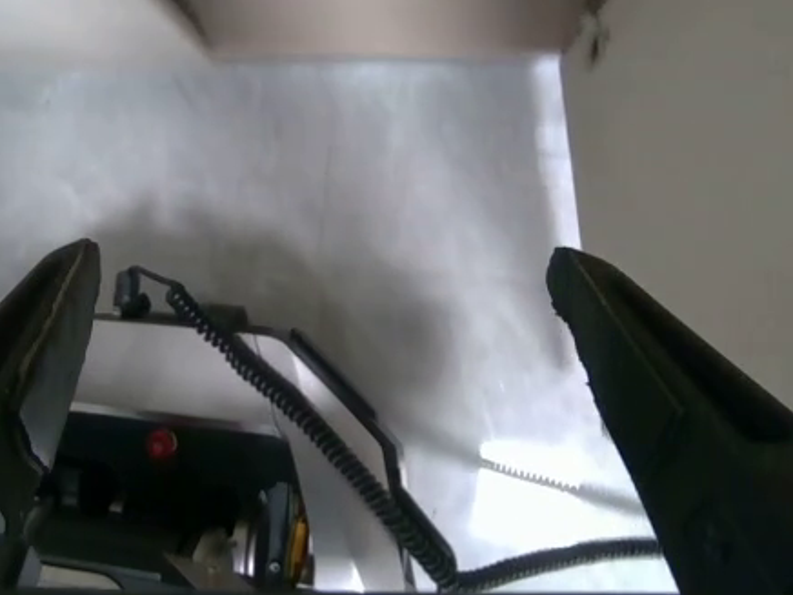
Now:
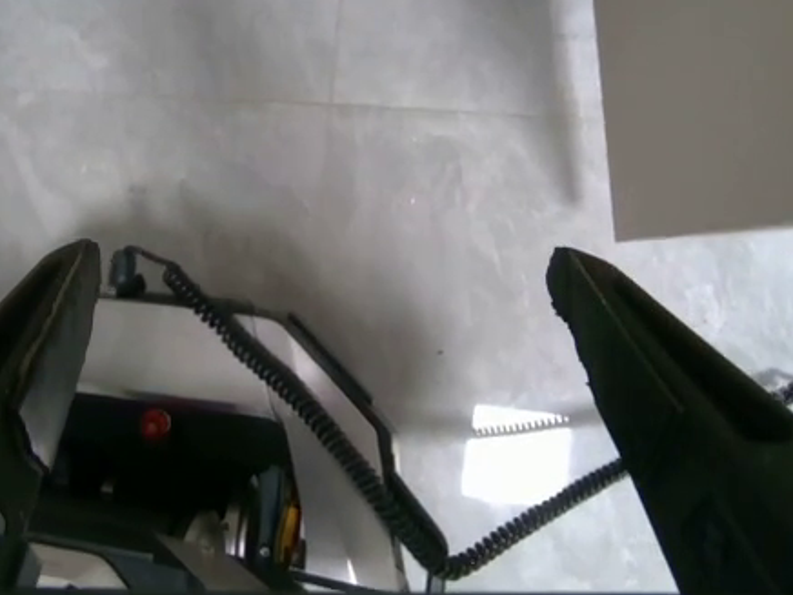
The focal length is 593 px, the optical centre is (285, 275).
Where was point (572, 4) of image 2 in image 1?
[555, 159]
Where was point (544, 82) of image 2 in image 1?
[528, 235]
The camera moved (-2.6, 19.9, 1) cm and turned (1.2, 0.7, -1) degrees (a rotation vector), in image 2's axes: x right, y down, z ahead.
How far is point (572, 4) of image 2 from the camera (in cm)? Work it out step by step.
In image 1: (555, 159)
Lens distortion: small
Corrected for the turn = (555, 159) rotated by (-1.2, -0.7, 1) degrees = (547, 177)
Disparity in y = 177 - 4 = 173 px
Pixels from centre = 177 - 275 = -98 px
Depth = (focal length · move down - pixels from centre · move ahead) / disparity = (593 · 19.9 - (-98) · 1) / 173 = (11800.7 - (-98)) / 173 = 11898.7 / 173 = 68.8 cm
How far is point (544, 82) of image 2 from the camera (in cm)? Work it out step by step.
In image 1: (528, 235)
Lens distortion: small
Corrected for the turn = (528, 235) rotated by (-1.2, -0.7, 1) degrees = (520, 252)
Disparity in y = 252 - 82 = 170 px
Pixels from centre = 252 - 275 = -23 px
Depth = (focal length · move down - pixels from centre · move ahead) / disparity = (593 · 19.9 - (-23) · 1) / 170 = (11800.7 - (-23)) / 170 = 11823.7 / 170 = 69.6 cm
